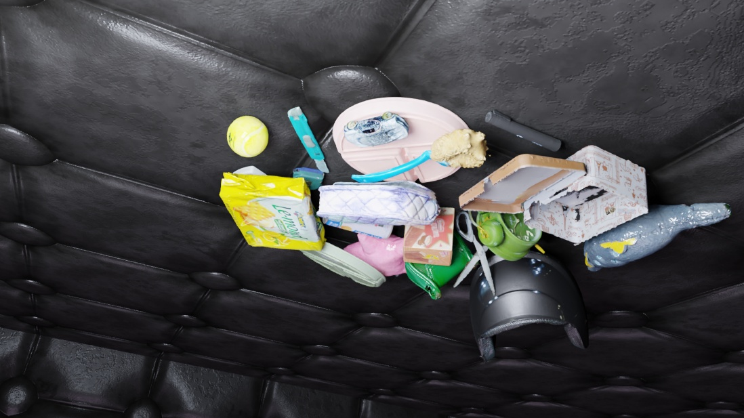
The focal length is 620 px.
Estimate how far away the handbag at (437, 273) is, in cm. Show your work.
Edge pixels: (415, 284), (470, 249)
True size across the line of sight ≈ 13.3 cm
Size in the image = sqrt((470 - 415)^2 + (284 - 249)^2) = 65 px
Distance from the camera = focal length * true size / size in the image = 620 * 13.3 / 65 = 126.9 cm
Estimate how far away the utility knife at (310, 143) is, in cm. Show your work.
Edge pixels: (293, 107), (325, 173)
True size across the line of sight ≈ 12.3 cm
Size in the image = sqrt((325 - 293)^2 + (173 - 107)^2) = 73 px
Distance from the camera = focal length * true size / size in the image = 620 * 12.3 / 73 = 104.5 cm
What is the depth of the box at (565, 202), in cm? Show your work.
Edge pixels: (458, 203), (646, 179)
True size across the line of sight ≈ 31.0 cm
Size in the image = sqrt((646 - 458)^2 + (203 - 179)^2) = 190 px
Distance from the camera = focal length * true size / size in the image = 620 * 31.0 / 190 = 101.2 cm
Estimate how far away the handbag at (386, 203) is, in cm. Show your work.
Edge pixels: (319, 202), (438, 203)
True size across the line of sight ≈ 21.1 cm
Size in the image = sqrt((438 - 319)^2 + (203 - 202)^2) = 119 px
Distance from the camera = focal length * true size / size in the image = 620 * 21.1 / 119 = 109.9 cm
